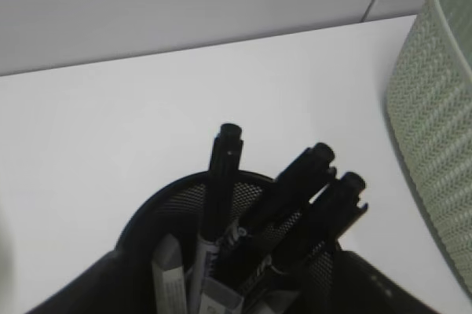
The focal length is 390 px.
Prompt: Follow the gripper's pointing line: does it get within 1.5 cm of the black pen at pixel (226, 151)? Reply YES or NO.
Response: NO

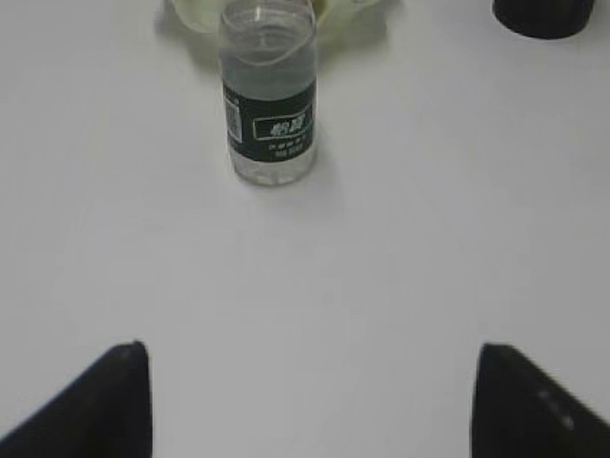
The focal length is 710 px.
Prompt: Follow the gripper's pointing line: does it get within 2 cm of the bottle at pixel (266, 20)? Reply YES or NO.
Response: NO

